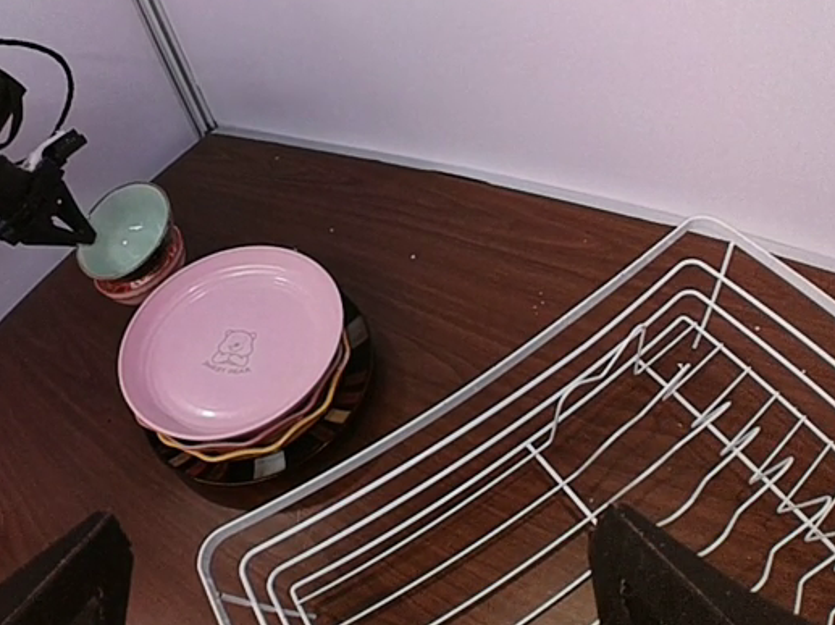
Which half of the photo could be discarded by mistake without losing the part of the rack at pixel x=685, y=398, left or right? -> Left
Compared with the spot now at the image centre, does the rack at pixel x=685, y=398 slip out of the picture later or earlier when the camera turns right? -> Later
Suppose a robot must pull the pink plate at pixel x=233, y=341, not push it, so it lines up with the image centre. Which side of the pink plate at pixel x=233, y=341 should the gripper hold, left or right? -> Right
